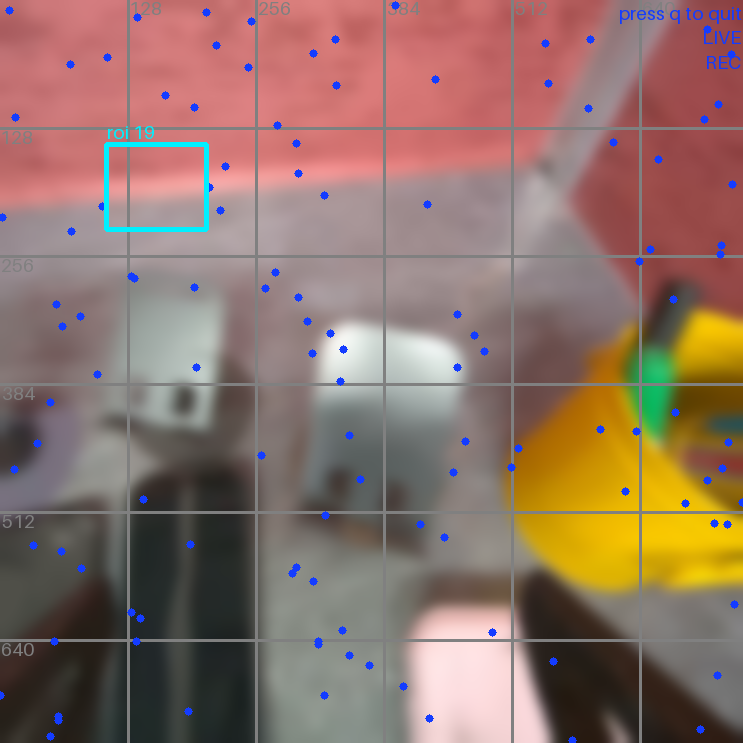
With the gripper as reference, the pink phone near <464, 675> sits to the right.
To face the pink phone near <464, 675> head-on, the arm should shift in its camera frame down.
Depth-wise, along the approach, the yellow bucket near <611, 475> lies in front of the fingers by 0.075m.
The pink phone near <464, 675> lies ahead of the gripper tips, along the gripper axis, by 0.046m.
